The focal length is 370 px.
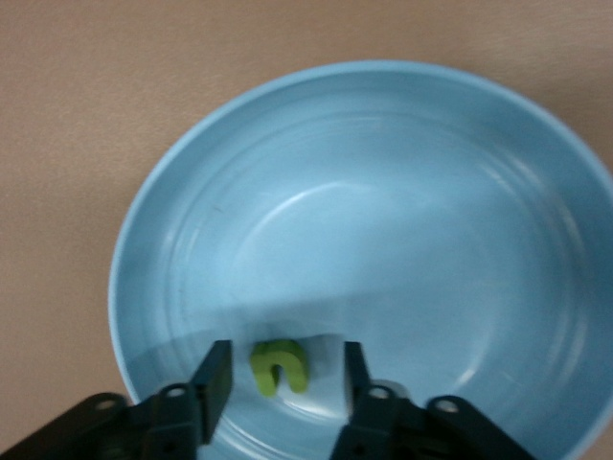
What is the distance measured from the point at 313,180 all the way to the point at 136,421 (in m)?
0.100

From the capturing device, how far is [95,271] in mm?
168

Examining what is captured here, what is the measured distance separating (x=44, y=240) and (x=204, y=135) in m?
0.100

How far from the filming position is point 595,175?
0.389ft

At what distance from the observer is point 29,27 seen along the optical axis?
0.463ft

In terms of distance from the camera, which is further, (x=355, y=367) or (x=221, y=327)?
(x=221, y=327)

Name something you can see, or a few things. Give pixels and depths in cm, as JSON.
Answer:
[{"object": "blue plate", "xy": [402, 221], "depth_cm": 14.9}, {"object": "lime hook-shaped letter", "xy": [279, 365], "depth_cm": 16.9}]

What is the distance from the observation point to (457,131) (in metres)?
0.132

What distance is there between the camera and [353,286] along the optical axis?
0.516 feet

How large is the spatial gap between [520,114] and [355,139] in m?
0.054

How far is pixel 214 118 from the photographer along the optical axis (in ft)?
0.390

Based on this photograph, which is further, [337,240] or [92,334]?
[92,334]

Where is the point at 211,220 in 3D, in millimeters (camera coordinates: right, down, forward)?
(-40, -5, 149)

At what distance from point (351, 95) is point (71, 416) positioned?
12.9 centimetres

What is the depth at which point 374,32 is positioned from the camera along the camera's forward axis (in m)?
0.136

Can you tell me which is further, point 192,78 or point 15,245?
point 15,245

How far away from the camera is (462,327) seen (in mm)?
160

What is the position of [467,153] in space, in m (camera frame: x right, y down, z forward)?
(0.058, -0.030, 0.136)
